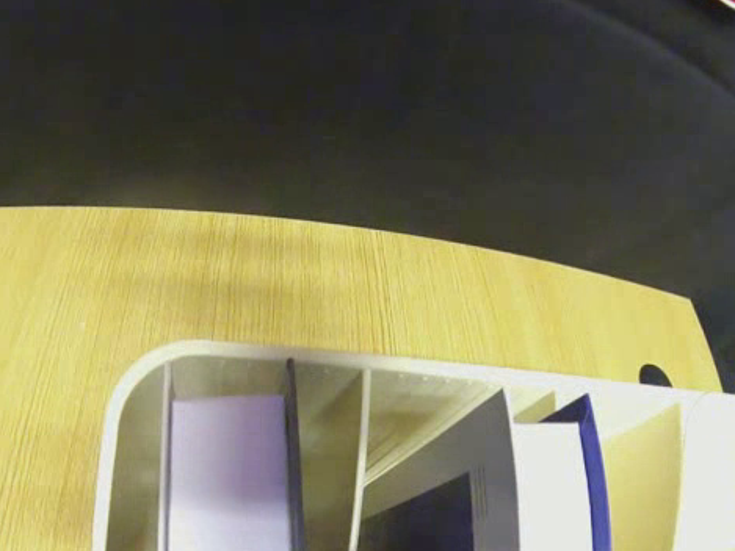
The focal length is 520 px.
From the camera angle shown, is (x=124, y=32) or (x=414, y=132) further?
(x=414, y=132)

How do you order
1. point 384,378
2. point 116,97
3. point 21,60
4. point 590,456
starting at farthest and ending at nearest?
point 116,97, point 21,60, point 384,378, point 590,456

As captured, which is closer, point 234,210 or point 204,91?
point 204,91

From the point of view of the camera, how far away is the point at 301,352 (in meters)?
0.17

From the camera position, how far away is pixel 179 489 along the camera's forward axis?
0.11 m

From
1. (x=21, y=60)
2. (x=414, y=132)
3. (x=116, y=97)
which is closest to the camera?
(x=21, y=60)

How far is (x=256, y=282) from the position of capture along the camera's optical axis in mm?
411

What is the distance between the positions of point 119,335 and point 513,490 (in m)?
0.32

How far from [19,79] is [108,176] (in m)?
0.14

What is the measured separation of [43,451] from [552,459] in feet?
1.03

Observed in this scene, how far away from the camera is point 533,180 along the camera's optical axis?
39.3 centimetres

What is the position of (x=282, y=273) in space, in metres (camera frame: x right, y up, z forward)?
(-0.071, 0.002, 0.426)

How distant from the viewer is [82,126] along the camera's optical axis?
310 millimetres

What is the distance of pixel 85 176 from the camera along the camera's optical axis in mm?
371

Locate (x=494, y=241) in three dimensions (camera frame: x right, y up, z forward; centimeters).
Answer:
(13.0, 4.2, 50.1)

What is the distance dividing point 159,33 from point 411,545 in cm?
31.3

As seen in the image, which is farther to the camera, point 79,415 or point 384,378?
point 79,415

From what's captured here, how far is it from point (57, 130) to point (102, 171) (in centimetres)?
6.6

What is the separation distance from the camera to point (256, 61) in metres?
0.28

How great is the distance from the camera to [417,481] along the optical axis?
0.17m

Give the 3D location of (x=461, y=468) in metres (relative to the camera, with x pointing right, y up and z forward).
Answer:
(0.032, -0.064, 0.142)

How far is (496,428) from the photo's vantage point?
13.2cm

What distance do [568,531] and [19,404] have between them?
0.35m
